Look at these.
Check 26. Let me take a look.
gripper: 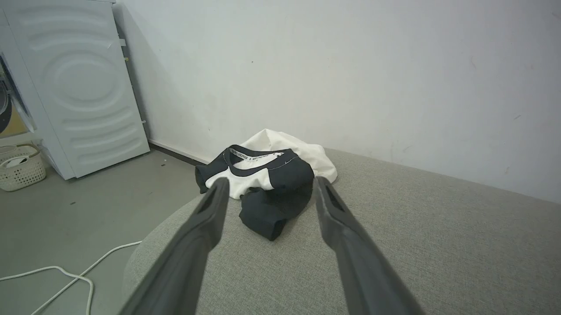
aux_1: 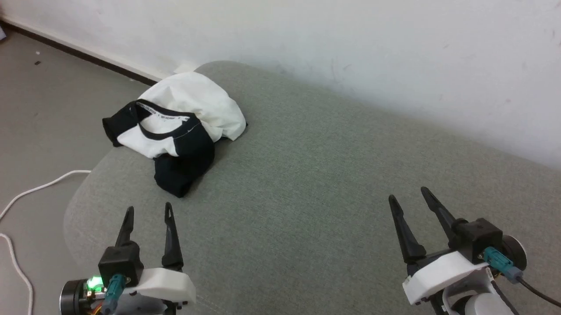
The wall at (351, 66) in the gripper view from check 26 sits 613 millimetres from the camera.
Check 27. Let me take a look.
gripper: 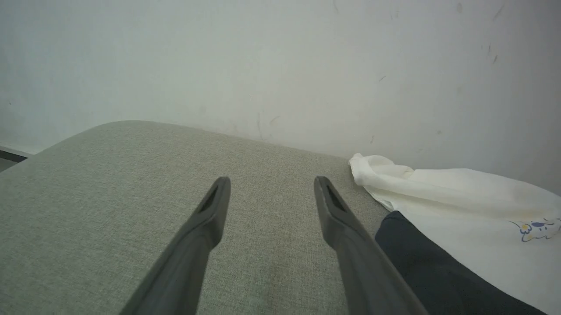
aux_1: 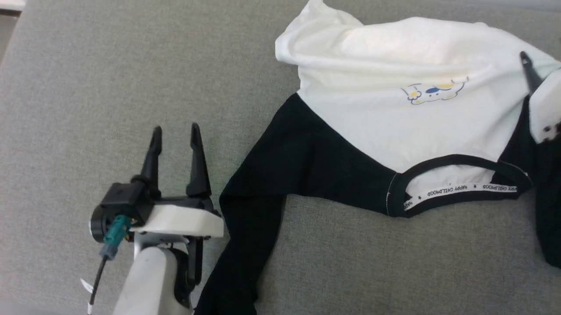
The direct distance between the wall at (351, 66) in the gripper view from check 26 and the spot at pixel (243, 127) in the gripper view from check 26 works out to 522 millimetres.
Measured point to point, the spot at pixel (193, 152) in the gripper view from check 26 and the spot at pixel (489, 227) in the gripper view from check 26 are 1275 millimetres apart.
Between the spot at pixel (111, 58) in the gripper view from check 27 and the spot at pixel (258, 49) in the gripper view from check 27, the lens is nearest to the spot at pixel (258, 49) in the gripper view from check 27.
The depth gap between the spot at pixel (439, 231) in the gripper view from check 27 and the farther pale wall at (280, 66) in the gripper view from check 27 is 209 millimetres.
